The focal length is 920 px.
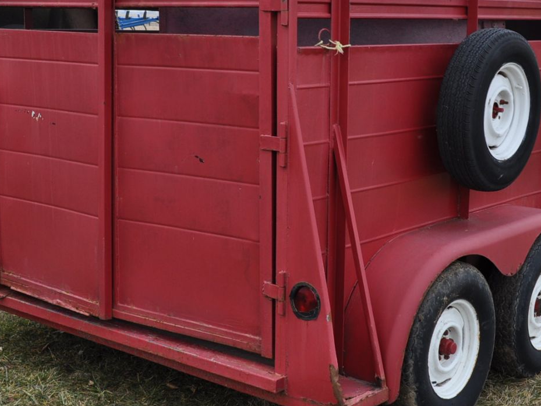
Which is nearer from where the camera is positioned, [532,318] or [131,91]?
[131,91]

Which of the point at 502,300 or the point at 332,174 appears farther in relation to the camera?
the point at 502,300

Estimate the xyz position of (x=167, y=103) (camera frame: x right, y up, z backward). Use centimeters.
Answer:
(-48, 46, -425)

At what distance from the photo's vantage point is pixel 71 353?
5411 millimetres

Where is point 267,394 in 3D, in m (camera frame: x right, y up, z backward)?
(-0.01, -0.84, -4.07)

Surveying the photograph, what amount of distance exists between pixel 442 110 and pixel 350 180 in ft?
2.09

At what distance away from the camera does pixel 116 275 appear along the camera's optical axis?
181 inches

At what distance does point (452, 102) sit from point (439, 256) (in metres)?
0.75

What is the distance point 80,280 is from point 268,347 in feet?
3.95

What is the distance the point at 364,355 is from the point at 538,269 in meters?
1.52

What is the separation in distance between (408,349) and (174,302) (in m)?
1.12

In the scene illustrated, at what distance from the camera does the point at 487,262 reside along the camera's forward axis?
16.2 ft

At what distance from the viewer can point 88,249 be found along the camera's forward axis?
15.3 feet

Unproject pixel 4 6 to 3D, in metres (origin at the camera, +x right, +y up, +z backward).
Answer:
(-1.50, 1.11, -5.17)

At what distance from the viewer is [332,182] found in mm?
4133

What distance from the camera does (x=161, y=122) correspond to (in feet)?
14.1

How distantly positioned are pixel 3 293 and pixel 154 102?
159 cm

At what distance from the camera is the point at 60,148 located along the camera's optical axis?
4.71 meters

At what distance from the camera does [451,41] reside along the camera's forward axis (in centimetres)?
517

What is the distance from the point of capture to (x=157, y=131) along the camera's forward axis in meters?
4.32
